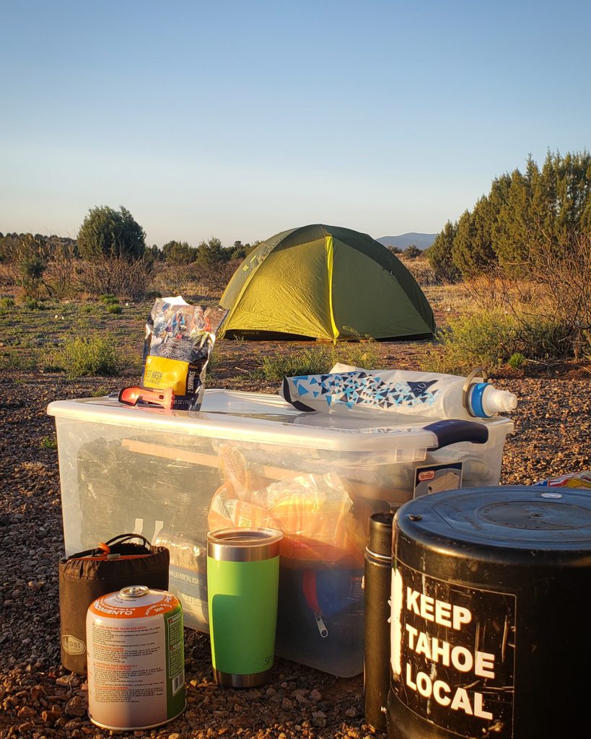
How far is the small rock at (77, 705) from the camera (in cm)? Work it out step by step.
Edges: (65, 706), (87, 706)
True size ≈ 6.2 cm
Apparent size = 87 - 65 = 22 px
Focal length ≈ 750 px
Distance from the camera = focal length · true size / apparent size = 750 · 6.2 / 22 = 211.4 cm
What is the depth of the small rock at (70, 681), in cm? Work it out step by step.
Edges: (55, 681), (82, 681)
True size ≈ 8.1 cm
Apparent size = 82 - 55 = 27 px
Distance from the camera = focal length · true size / apparent size = 750 · 8.1 / 27 = 225.0 cm
